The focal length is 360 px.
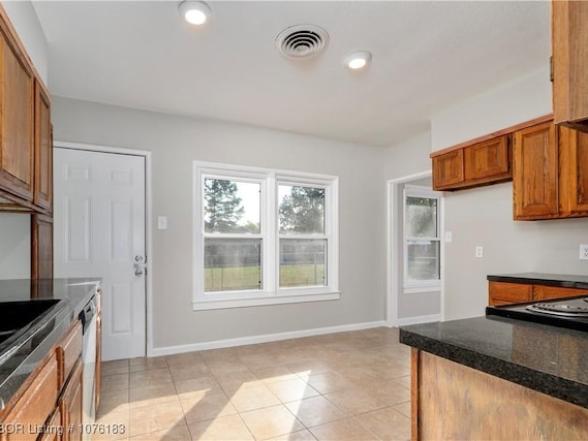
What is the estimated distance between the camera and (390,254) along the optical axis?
194 inches

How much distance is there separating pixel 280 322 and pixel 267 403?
170 cm

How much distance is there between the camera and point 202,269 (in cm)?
392

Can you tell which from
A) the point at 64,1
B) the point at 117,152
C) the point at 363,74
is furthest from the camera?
the point at 117,152

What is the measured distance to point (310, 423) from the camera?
7.58 ft

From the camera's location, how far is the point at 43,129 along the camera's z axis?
2190 mm

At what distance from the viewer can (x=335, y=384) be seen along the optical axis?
292cm

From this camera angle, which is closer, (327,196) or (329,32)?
(329,32)

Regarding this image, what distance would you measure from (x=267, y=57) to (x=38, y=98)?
57.9 inches

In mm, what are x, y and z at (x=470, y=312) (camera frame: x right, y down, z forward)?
(1711, 891, 3480)

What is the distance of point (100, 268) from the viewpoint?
3467 millimetres

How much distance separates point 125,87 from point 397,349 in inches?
146

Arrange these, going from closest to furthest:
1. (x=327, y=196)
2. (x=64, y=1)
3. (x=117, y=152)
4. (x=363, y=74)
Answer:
(x=64, y=1)
(x=363, y=74)
(x=117, y=152)
(x=327, y=196)

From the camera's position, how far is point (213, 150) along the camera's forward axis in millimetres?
3988

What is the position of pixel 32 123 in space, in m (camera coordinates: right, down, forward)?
(-1.38, -0.51, 1.89)

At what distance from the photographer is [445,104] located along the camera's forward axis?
3.54m

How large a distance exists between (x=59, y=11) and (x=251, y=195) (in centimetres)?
250

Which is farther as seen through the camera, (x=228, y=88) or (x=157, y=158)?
(x=157, y=158)

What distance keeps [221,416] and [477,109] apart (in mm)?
3387

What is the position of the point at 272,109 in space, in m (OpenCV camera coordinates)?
(-0.22, -1.13, 3.66)

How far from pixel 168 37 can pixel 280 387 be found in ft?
8.82

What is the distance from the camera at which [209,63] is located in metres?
2.73

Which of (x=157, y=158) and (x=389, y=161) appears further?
(x=389, y=161)
